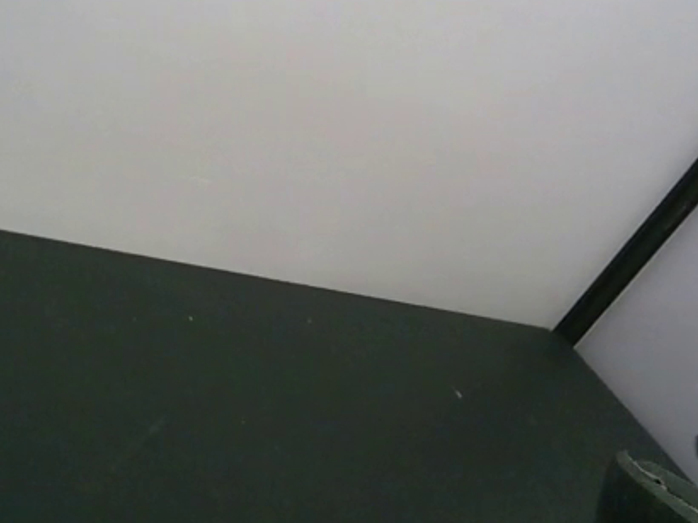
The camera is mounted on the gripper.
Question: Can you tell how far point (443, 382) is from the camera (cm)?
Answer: approximately 72.2 cm

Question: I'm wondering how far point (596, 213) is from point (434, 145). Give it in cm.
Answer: approximately 30.3 cm

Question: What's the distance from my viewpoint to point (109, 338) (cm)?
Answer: approximately 52.1 cm

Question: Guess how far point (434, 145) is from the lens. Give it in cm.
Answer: approximately 72.9 cm

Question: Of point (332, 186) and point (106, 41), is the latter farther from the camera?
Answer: no

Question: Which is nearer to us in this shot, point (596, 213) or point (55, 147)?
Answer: point (55, 147)

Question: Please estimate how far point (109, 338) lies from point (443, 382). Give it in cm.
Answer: approximately 36.0 cm

